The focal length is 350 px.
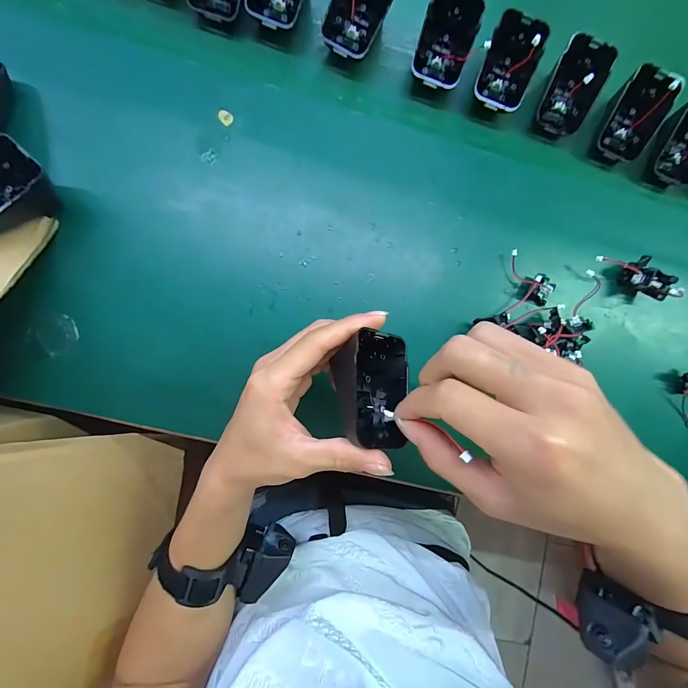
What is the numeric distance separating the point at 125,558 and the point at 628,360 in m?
0.48

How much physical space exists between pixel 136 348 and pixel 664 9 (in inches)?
36.48

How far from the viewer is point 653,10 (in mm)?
577

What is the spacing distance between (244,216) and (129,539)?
294mm

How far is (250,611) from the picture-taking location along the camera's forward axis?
0.33 meters

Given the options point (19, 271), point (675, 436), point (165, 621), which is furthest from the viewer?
point (675, 436)

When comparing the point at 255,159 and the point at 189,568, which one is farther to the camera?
the point at 255,159

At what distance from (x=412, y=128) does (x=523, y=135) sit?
110 mm

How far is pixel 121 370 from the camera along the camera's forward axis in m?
0.29

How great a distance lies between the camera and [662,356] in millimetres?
331

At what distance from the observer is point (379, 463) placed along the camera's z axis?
7.65 inches

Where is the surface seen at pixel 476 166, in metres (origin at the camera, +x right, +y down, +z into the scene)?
(0.119, -0.159, 0.315)

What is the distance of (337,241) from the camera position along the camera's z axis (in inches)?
11.63

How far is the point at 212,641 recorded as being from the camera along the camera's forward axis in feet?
0.99

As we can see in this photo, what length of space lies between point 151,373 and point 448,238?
0.912 feet

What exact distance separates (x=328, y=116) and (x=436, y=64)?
0.351 feet

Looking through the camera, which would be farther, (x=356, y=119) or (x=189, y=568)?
(x=356, y=119)

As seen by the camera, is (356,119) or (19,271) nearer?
(19,271)

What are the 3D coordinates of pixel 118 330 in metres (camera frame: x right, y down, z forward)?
(-0.184, -0.011, 0.285)

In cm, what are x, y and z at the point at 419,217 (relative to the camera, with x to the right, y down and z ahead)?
(6.5, -10.9, 30.1)

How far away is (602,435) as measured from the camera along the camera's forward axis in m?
0.14

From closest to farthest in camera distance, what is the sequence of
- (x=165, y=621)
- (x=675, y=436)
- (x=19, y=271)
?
(x=19, y=271)
(x=165, y=621)
(x=675, y=436)

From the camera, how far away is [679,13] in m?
0.56
